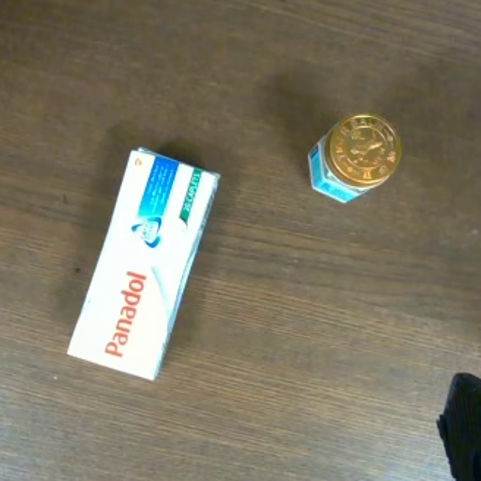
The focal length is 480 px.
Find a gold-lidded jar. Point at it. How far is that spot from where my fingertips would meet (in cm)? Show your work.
Where the fingertips would meet: pixel (214, 403), depth ≈ 9.5 cm
Gold-lidded jar: pixel (355, 154), depth ≈ 25.3 cm
Ahead = object depth - fingertip depth = 25.3 - 9.5 = 15.8 cm
Right of the fingertips ≈ 7.3 cm
Down from the fingertips ≈ -7.6 cm
Straight-line distance = sqrt(ahead^2 + right^2 + down^2) = sqrt(15.8^2 + 7.3^2 + (-7.6)^2) = 19.0 cm
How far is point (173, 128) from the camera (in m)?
0.303
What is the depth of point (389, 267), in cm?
29.8
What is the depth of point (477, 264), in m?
0.301
